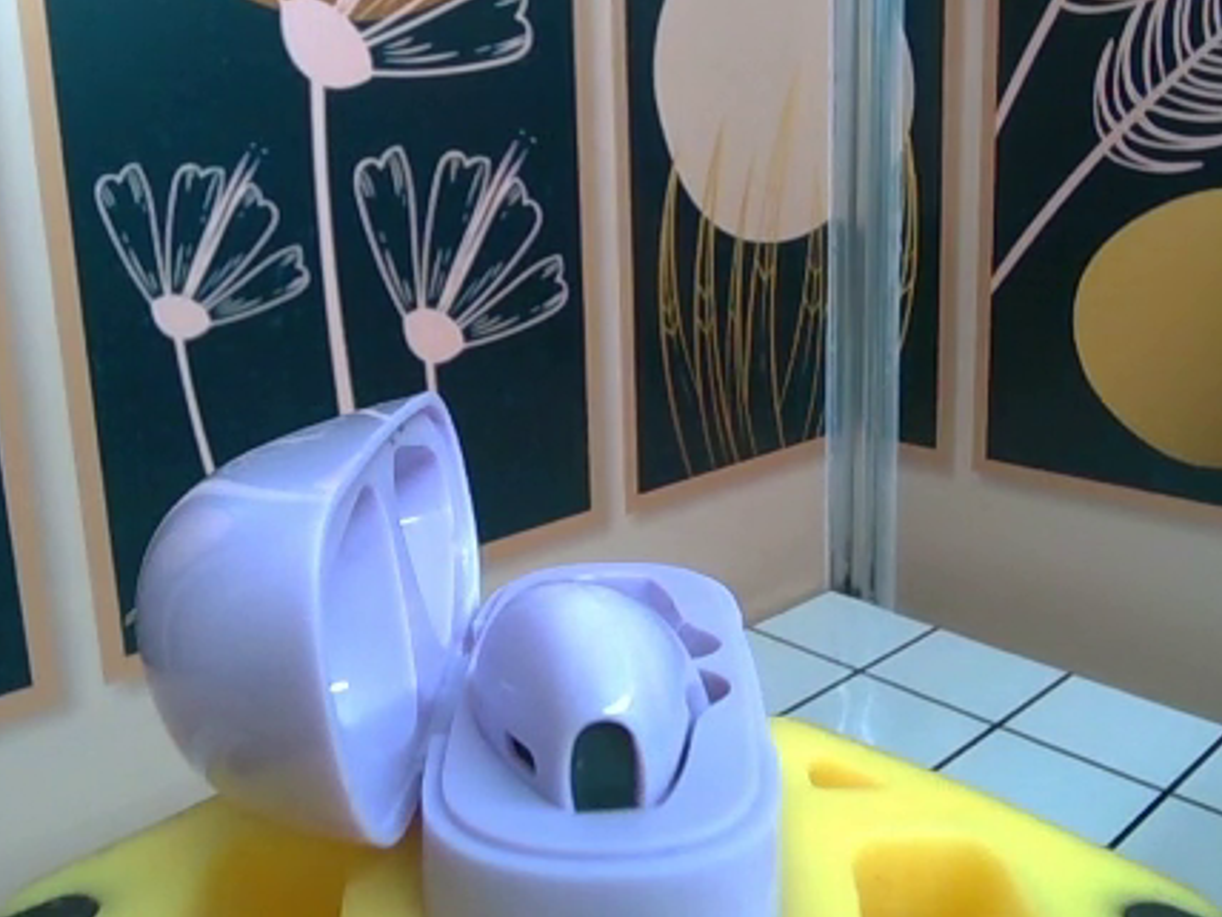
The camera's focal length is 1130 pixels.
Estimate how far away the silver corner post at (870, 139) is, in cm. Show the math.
Physical span ≈ 5.4 cm
Edge pixels: (831, 139), (902, 140)
Span in the image = √((902 - 831)² + (140 - 139)²) = 71 px
Depth = focal length × physical span / span in the image = 1130 × 5.4 / 71 = 85.9 cm
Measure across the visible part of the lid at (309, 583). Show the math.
Physical span ≈ 2.8 cm
Edge pixels: (249, 806), (357, 412)
Span in the image = √((357 - 249)² + (806 - 412)²) = 409 px
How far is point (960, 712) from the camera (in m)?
0.698
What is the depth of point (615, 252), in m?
0.741
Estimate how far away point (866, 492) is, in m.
0.915
